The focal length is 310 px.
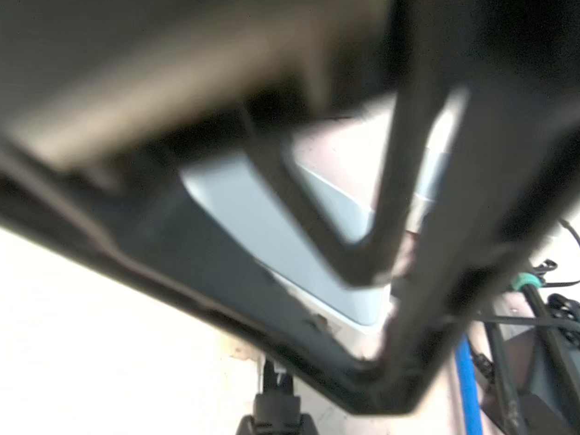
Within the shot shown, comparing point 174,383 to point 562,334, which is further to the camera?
point 562,334

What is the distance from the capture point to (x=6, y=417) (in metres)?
0.07

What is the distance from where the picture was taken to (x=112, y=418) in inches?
3.29

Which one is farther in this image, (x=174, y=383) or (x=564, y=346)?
(x=564, y=346)

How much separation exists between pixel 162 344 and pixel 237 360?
27mm

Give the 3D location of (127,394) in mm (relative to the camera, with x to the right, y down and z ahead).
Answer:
(-50, 51, 89)

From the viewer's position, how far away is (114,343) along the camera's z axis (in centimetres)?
9.7

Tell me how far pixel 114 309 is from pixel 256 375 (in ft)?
0.18

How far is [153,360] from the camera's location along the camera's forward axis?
0.322 feet

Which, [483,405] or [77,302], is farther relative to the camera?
[483,405]

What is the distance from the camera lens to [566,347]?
0.15 meters

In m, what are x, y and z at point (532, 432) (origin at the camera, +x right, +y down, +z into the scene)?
(0.099, 0.083, 0.126)

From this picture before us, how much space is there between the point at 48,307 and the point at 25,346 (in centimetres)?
1.3

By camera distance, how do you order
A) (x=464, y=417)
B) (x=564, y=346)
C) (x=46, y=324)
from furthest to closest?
(x=564, y=346)
(x=464, y=417)
(x=46, y=324)

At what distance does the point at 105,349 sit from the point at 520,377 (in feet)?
0.53

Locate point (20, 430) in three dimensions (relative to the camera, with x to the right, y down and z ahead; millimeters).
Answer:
(-72, 53, 74)

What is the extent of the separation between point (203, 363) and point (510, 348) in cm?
14.5

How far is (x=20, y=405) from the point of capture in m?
0.08

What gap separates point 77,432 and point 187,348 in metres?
0.04

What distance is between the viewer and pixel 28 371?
8.3 centimetres

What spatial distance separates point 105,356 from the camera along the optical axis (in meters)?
0.09

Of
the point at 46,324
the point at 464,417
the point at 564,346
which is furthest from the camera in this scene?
the point at 564,346

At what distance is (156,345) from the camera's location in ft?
0.33
